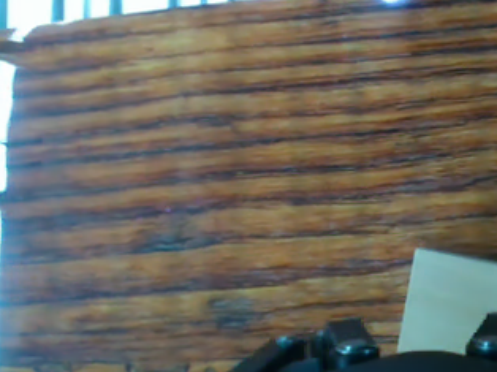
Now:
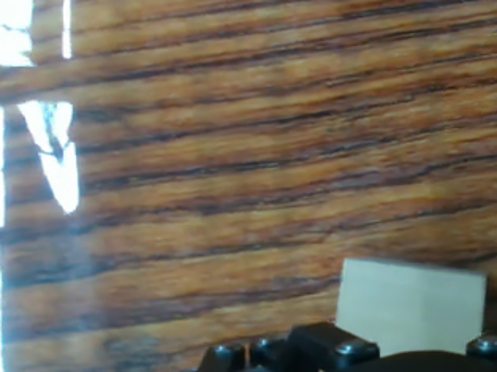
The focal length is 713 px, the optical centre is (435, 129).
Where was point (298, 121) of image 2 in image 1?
[372, 135]
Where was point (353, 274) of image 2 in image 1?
[422, 261]
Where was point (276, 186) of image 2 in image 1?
[352, 186]
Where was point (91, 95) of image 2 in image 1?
[206, 104]
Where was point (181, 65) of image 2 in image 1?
[280, 84]
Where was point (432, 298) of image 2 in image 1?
[481, 282]
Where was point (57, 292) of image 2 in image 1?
[173, 258]
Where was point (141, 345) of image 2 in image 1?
[239, 305]
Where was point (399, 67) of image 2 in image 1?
[455, 97]
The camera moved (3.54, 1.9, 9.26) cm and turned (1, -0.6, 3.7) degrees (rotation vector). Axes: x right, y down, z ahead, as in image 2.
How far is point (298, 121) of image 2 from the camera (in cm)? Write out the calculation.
Match in image 1: (372, 135)
Lens distortion: small
With the camera's turn undone = (372, 135) rotated by (-1, 0.6, -3.7) degrees = (380, 151)
Disparity in x = 380 - 298 = 82 px
Pixels from centre = 380 - 435 = -55 px
Depth = (focal length * move right - pixels from centre * move ahead) / disparity = (713 * 3.54 - (-55) * 9.26) / 82 = (2524.02 - (-509.3)) / 82 = 3033.32 / 82 = 37.0 cm
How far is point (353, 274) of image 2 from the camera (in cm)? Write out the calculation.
Match in image 1: (422, 261)
Lens distortion: small
With the camera's turn undone = (422, 261) rotated by (-1, 0.6, -3.7) degrees = (438, 274)
Disparity in x = 438 - 353 = 85 px
Pixels from centre = 438 - 435 = 3 px
Depth = (focal length * move right - pixels from centre * move ahead) / disparity = (713 * 3.54 - 3 * 9.26) / 85 = (2524.02 - 27.78) / 85 = 2496.24 / 85 = 29.4 cm
